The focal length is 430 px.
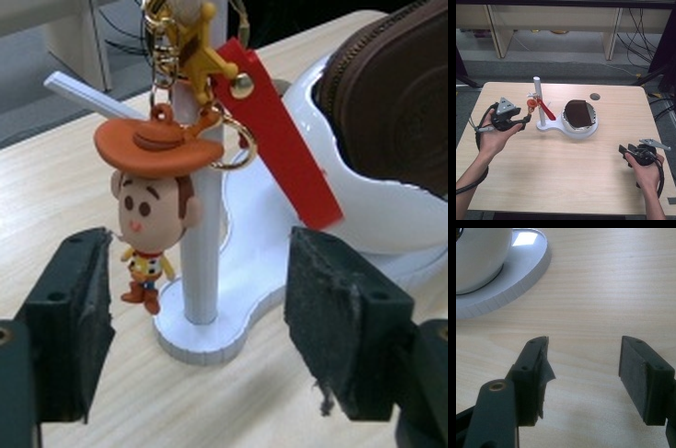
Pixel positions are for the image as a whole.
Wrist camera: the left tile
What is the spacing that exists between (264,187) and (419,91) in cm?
12.8

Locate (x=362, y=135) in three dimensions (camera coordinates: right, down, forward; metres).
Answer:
(0.070, -0.045, 0.233)

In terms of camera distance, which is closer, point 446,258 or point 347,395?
point 347,395

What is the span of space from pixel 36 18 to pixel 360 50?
147.2 cm

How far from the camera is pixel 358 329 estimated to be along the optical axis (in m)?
0.075

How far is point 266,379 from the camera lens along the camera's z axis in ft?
0.801

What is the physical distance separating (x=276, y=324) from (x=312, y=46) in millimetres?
397

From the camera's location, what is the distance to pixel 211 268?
0.221m

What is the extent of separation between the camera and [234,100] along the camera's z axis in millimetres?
142

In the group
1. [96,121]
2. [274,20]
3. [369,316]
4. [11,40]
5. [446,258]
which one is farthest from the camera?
[11,40]

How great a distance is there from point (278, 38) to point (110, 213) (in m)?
1.295

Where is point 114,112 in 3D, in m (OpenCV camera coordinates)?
(-0.041, -0.042, 0.156)

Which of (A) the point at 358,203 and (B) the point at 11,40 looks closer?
(A) the point at 358,203

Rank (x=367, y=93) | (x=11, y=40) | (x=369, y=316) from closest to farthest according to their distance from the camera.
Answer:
(x=369, y=316), (x=367, y=93), (x=11, y=40)

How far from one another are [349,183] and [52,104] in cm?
168.4

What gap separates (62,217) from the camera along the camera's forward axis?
0.327 meters

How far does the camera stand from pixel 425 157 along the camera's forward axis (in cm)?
25.2

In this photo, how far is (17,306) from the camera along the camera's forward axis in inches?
10.58

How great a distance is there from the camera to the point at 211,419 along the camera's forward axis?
0.227m

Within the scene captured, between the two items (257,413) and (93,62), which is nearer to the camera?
(257,413)

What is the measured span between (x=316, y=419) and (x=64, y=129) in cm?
33.8

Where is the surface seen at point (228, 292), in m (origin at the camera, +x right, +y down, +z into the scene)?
(0.002, 0.042, 0.267)

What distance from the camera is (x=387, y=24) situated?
223 mm
